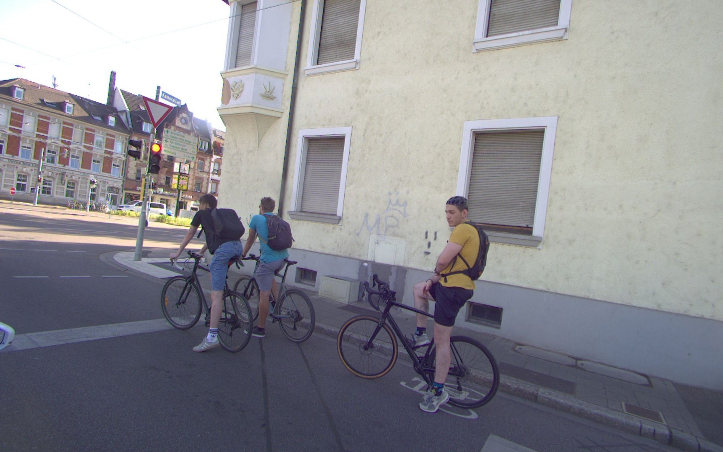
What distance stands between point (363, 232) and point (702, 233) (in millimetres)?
5403

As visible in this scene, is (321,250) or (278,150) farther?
(278,150)

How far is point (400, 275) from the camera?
23.9 ft

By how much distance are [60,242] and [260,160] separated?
774cm

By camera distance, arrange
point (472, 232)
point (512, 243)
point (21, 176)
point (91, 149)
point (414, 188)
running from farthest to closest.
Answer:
1. point (91, 149)
2. point (21, 176)
3. point (414, 188)
4. point (512, 243)
5. point (472, 232)

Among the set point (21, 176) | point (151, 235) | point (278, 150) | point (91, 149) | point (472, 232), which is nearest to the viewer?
point (472, 232)

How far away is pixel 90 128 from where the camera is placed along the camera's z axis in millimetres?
50347

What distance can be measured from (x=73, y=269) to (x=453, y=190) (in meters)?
8.14

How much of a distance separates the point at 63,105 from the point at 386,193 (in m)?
58.6

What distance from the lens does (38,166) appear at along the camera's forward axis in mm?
42202

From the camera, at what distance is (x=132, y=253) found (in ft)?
37.6

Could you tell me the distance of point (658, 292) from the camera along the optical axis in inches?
207

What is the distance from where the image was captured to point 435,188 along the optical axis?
278 inches

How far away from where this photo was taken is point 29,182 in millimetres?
45498

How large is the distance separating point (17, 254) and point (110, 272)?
2608 millimetres

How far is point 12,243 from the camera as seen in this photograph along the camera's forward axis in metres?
10.3

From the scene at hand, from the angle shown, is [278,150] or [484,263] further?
[278,150]

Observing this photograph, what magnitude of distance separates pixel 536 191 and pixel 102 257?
10.9 m

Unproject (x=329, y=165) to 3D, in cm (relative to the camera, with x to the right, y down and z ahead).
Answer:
(-78, -158, 861)

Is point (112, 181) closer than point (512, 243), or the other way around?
point (512, 243)

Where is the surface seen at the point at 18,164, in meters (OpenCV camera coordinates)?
(-41.10, -8.22, 44.30)

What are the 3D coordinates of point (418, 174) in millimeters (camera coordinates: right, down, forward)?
(1074, -1159, 7276)

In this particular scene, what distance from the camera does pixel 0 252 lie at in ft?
28.2
